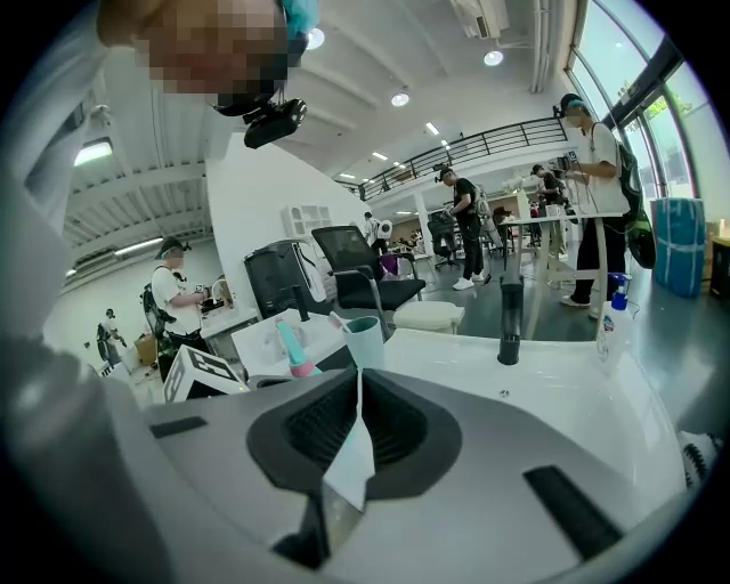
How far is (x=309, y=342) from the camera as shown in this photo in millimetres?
580

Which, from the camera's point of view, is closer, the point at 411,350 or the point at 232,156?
the point at 411,350

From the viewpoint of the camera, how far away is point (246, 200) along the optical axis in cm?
224.2

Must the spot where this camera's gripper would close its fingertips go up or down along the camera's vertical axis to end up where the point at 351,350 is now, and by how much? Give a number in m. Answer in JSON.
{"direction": "down", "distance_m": 0.072}

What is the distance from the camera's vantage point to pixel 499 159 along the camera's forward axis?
319.9cm

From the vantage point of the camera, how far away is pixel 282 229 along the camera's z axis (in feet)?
9.16

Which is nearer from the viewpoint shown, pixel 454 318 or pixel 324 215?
pixel 454 318

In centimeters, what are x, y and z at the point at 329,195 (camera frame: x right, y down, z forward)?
(-80.8, -210.4, 364.5)

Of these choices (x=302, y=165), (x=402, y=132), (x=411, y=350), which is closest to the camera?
(x=411, y=350)

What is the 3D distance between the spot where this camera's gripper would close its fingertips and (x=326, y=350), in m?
0.43

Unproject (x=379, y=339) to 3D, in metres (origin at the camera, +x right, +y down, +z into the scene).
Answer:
(0.029, 0.101, 0.325)

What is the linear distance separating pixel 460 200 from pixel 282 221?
2779 mm

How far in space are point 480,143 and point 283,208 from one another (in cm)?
572.8

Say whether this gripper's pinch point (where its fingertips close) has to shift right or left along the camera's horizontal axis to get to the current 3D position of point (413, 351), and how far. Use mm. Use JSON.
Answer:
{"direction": "right", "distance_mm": 125}

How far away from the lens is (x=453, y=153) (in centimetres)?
415.6

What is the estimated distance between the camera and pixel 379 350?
12.98 inches

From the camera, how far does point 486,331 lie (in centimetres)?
107.7

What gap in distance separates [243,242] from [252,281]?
1.747ft

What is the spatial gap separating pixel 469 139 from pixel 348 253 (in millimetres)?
5952

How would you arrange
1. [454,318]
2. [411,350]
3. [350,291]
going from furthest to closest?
[350,291] → [454,318] → [411,350]

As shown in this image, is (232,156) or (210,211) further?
(232,156)

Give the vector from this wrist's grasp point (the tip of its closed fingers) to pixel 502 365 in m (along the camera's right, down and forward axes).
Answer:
(0.276, 0.100, 0.160)

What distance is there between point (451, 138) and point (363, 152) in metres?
3.36

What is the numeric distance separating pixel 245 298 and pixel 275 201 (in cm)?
185.4

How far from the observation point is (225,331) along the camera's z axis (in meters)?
1.09

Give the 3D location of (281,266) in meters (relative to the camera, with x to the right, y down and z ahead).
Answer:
(-0.856, -0.216, 1.668)

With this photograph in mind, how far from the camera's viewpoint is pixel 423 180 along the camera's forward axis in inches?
183.23
